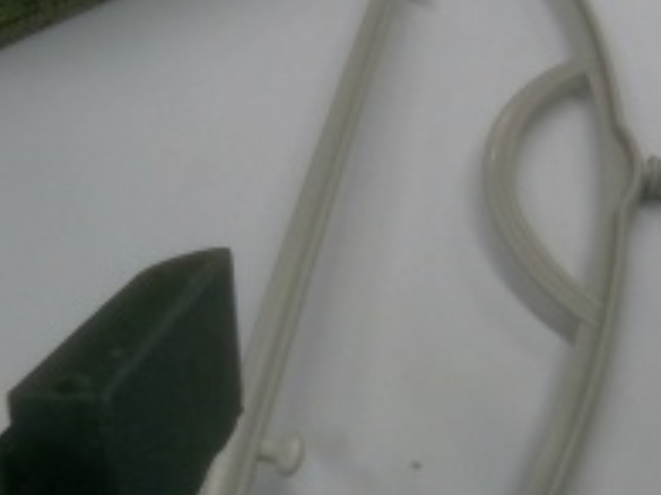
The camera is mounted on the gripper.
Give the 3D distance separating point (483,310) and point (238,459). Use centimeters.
Around 8.0 cm.
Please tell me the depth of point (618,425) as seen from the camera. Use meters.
Its depth is about 0.186 m.
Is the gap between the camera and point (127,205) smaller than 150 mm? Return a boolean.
False
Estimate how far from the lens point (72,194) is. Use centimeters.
Roughly 27.4 cm from the viewpoint.
